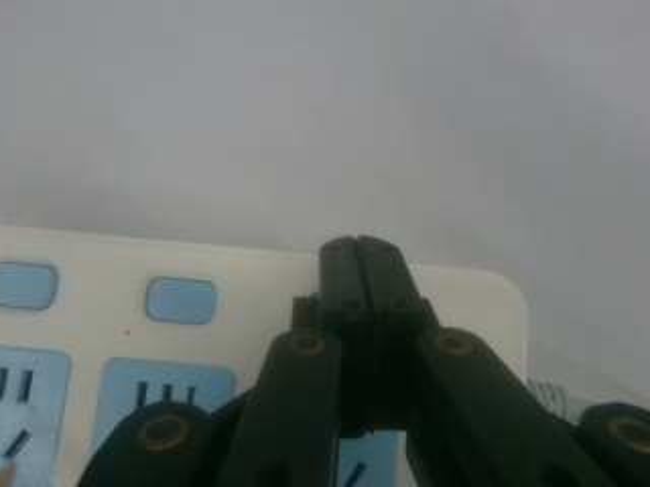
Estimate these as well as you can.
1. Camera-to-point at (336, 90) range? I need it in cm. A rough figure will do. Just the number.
16
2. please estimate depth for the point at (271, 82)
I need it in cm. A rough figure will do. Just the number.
16
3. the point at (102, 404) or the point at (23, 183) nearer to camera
point at (102, 404)
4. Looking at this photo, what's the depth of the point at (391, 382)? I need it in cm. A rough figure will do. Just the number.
8
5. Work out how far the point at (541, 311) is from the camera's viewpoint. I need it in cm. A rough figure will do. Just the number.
15
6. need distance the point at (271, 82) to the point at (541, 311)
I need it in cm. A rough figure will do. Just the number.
12
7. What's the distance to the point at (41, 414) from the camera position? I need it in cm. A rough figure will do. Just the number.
11
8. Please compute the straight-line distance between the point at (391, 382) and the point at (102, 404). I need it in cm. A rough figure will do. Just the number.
8
